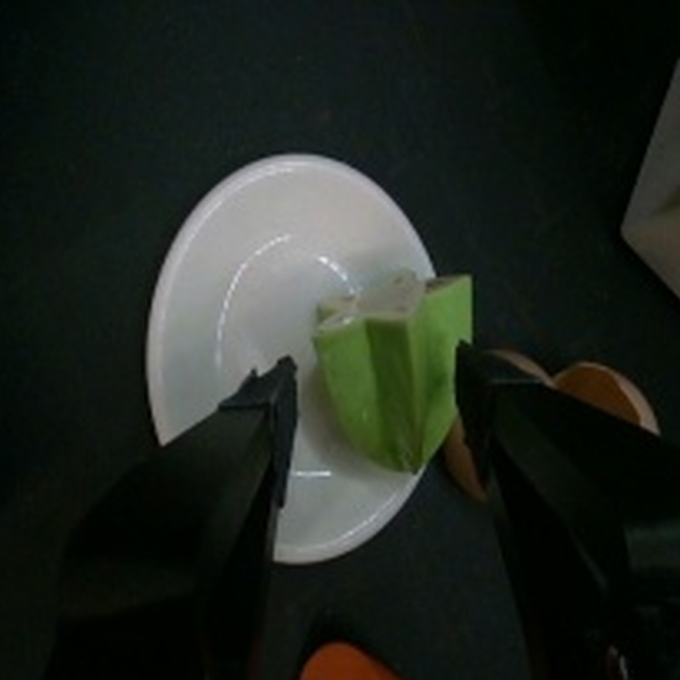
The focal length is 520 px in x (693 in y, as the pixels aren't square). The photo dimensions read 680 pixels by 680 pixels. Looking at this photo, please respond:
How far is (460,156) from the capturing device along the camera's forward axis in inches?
8.09

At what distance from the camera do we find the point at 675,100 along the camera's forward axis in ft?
0.816

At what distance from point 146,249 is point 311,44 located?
81 mm

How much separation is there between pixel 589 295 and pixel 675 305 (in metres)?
0.052

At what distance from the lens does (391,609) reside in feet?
0.594

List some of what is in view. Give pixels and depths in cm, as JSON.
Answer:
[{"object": "white plate", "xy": [242, 308], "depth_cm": 16.4}]

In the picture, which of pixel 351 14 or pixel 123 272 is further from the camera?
pixel 351 14

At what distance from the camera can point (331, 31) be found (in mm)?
189

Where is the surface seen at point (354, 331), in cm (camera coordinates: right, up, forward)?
(0.4, 0.2, 13.3)

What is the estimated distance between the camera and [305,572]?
0.172m

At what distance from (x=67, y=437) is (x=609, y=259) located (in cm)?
22.0

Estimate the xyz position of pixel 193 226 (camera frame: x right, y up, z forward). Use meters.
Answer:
(-0.045, 0.026, 0.157)

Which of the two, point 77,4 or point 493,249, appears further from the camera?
point 493,249

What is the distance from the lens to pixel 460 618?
0.190 meters

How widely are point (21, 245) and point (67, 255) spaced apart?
1.2 cm

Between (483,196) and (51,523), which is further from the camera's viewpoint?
(483,196)

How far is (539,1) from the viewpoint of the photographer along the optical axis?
0.228m

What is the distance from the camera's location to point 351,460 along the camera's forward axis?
0.172m
